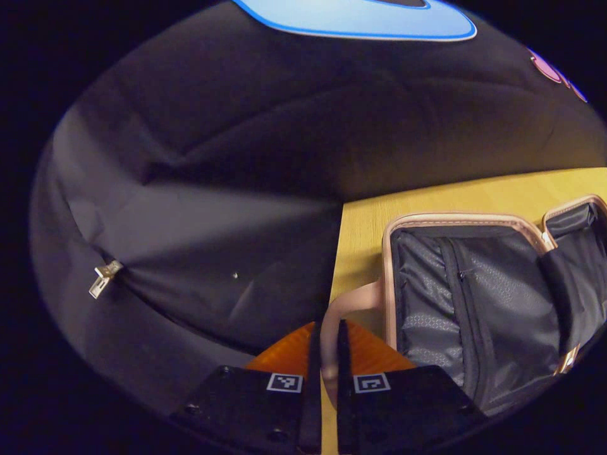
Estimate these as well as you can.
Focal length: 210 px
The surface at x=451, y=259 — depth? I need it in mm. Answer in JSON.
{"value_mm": 185}
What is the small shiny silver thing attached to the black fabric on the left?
A metal zipper pull
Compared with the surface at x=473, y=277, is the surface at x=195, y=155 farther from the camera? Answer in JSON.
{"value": true}
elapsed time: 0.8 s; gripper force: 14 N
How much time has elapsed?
0.8 s
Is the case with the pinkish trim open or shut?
The case is open.
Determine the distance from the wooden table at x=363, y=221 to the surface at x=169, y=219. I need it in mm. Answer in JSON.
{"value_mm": 384}
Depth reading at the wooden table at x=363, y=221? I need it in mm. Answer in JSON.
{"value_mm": 402}
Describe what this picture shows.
A gripper with orange and black fingers is holding the pinkish edge of a dark-lined case on a light wooden surface, next to a large piece of black fabric.
